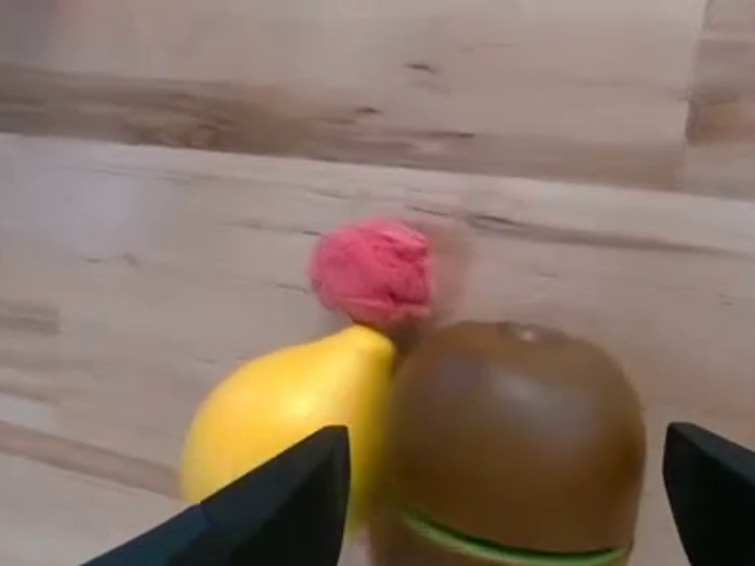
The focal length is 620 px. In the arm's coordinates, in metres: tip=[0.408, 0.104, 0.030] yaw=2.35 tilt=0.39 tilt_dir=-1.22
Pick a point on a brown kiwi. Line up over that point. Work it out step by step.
Brown kiwi: at (506, 494)
Spot straight below the gripper: (513, 451)
Gap right in the image ≈ 0.001 m
Gap up in the image ≈ -0.003 m
Image right, in the arm's axes = (cos(yaw), sin(yaw)) = (cos(2.35), sin(2.35)) = (-0.703, 0.711)
Image up, in the arm's axes = (-sin(yaw), cos(yaw)) = (-0.711, -0.703)
Move = gap right × image right + gap up × image up = 0.001 × (-0.703, 0.711) + (-0.003) × (-0.711, -0.703) = (0.001, 0.003) m
Target = tip + move = (0.408, 0.104) + (0.001, 0.003) = (0.409, 0.107) m
Length of the move = √(0.001² + 0.003²) = 0.003 m
Lined up already (within 0.02 m)? 0.003 < 0.02, so yes
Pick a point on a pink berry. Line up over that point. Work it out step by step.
Pink berry: at (372, 269)
Spot straight below the gripper: (513, 451)
Gap right in the image ≈ -0.033 m
Gap up in the image ≈ 0.030 m
Image right, in the arm's axes = (cos(yaw), sin(yaw)) = (cos(2.35), sin(2.35)) = (-0.703, 0.711)
Image up, in the arm's axes = (-sin(yaw), cos(yaw)) = (-0.711, -0.703)
Move = gap right × image right + gap up × image up = -0.033 × (-0.703, 0.711) + 0.030 × (-0.711, -0.703) = (0.002, -0.045) m
Target = tip + move = (0.408, 0.104) + (0.002, -0.045) = (0.410, 0.059) m
Length of the move = √(0.002² + (-0.045)²) = 0.045 m
Lined up already (within 0.02 m)? 0.045 ≥ 0.02, so no
